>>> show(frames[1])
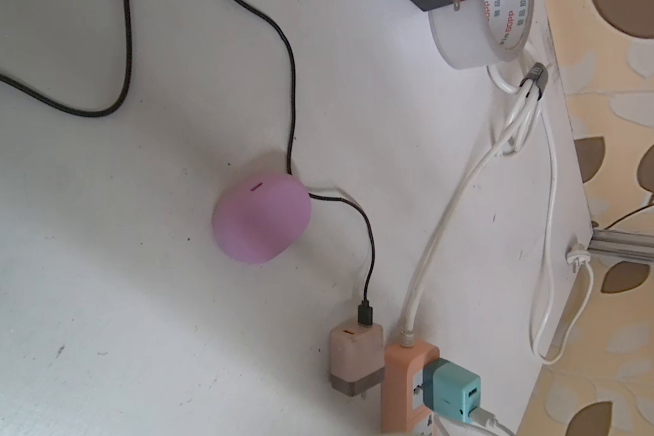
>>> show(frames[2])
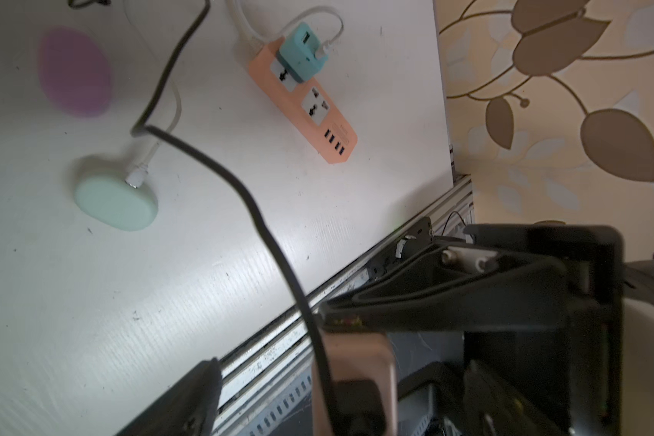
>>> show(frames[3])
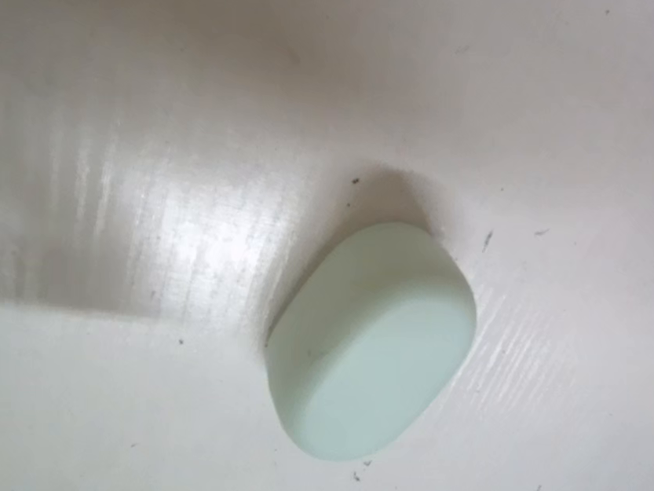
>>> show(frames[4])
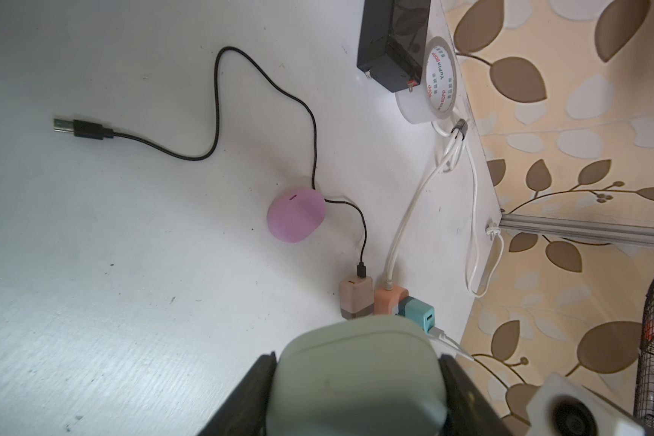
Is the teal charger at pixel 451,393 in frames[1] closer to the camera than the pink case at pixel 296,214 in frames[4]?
no
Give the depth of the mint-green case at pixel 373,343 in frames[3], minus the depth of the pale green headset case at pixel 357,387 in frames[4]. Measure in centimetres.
4.9 centimeters
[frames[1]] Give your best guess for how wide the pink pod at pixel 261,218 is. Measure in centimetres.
5.9 centimeters
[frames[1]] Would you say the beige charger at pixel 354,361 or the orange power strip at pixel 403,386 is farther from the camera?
the orange power strip
